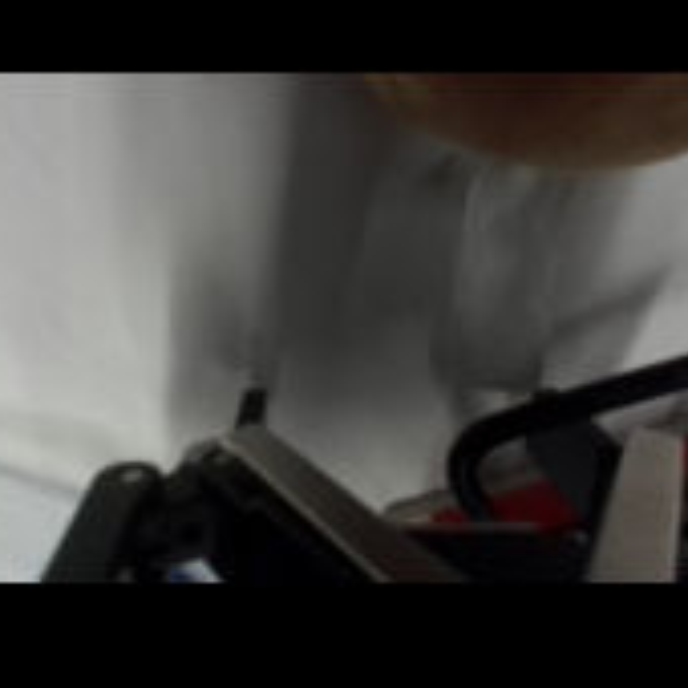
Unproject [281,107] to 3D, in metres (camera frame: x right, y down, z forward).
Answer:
(-0.017, -0.063, 0.127)

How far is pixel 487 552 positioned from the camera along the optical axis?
87 mm

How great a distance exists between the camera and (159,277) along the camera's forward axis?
0.14 metres

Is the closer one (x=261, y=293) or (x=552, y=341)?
(x=261, y=293)

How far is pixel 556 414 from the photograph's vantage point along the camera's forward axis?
0.13 metres

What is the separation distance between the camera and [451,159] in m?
0.14

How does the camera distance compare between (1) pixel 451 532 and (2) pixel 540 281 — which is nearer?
(1) pixel 451 532

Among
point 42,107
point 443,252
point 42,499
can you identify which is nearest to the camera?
point 42,107

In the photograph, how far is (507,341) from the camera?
14.4 cm

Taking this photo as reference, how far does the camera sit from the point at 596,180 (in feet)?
0.48

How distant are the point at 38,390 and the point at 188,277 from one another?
0.07m

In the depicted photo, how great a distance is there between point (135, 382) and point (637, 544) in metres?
0.14

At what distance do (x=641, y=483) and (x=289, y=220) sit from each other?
0.10 meters

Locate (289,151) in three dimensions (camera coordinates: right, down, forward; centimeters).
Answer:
(-1.5, -5.3, 13.2)

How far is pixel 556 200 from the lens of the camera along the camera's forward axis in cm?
13.0

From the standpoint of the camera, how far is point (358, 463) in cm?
18.3

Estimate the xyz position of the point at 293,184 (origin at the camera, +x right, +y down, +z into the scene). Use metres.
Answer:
(-0.014, -0.045, 0.136)

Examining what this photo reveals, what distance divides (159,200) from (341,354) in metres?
0.07

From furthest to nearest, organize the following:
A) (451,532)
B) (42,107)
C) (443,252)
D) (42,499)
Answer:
(42,499), (443,252), (42,107), (451,532)

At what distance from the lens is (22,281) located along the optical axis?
0.14 m

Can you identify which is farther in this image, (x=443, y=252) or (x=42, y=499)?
(x=42, y=499)

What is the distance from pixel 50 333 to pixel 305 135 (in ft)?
0.32

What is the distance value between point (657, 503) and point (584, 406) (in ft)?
0.14
